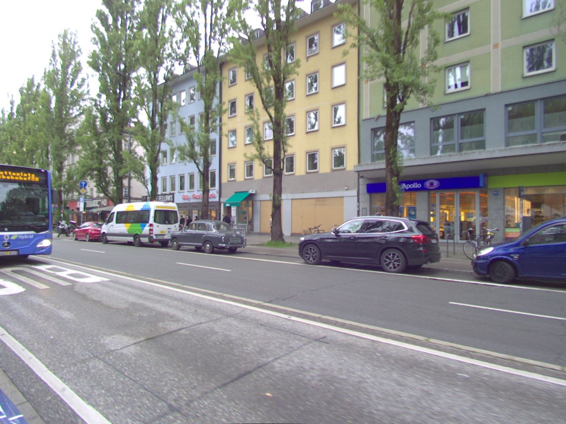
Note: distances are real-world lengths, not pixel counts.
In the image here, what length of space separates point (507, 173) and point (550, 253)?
11510 mm

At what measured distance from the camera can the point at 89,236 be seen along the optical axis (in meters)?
24.6

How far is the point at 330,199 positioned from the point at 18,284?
785 inches

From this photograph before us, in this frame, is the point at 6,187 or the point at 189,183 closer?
the point at 6,187

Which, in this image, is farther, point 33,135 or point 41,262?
point 33,135

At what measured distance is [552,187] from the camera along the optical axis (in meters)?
17.6

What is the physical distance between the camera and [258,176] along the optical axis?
97.5 ft

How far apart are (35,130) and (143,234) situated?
3972 cm

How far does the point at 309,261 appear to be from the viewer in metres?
12.3

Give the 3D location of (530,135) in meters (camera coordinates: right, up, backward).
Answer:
(12.12, 3.65, -17.90)

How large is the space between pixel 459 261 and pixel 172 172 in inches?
1245

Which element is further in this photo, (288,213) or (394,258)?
(288,213)

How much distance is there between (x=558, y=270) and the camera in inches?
328

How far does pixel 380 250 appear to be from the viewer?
35.2ft

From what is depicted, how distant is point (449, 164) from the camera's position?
61.9 feet

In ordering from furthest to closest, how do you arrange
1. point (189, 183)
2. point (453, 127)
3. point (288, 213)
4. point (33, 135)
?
1. point (33, 135)
2. point (189, 183)
3. point (288, 213)
4. point (453, 127)

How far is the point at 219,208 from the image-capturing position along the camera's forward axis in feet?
107

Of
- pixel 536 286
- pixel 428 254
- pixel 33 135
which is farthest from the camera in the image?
pixel 33 135

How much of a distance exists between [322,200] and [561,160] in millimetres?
13279

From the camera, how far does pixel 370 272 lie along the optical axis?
10.5m

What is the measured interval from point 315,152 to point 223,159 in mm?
10324

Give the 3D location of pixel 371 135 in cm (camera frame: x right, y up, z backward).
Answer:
(572, 481, -2311)

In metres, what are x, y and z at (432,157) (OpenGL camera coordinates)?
(7.82, 2.78, -18.80)
